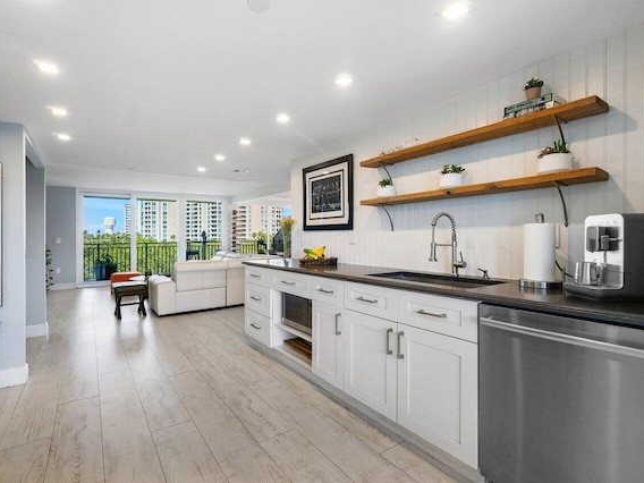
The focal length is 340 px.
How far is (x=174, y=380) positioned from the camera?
9.28 ft

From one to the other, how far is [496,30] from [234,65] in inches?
58.9

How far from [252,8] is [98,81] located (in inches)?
55.6

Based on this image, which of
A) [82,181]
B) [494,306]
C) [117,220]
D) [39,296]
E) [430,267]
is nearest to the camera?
[494,306]

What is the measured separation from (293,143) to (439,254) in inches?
85.2

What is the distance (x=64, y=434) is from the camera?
6.71ft

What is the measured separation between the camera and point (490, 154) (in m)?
2.36

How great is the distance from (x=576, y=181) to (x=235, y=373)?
9.37 feet

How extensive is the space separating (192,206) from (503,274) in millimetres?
9001

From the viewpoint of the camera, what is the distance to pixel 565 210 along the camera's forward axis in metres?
1.98

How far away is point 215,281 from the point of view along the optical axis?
541 centimetres

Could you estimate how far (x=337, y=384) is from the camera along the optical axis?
97.6 inches

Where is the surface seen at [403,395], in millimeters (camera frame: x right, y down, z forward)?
(470, 894, 1982)

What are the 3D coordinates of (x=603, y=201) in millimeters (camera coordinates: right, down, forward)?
(1511, -216, 1856)

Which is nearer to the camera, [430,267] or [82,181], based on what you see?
[430,267]

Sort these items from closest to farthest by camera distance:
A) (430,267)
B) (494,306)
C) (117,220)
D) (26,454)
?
(494,306) → (26,454) → (430,267) → (117,220)

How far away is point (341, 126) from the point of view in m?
3.30

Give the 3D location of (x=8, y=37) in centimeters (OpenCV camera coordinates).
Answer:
(-167, -108, 176)

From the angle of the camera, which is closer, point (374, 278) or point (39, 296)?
point (374, 278)

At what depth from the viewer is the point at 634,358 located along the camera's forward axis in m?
1.19

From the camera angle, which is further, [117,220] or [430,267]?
[117,220]

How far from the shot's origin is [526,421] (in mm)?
1464

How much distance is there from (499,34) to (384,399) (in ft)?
7.07
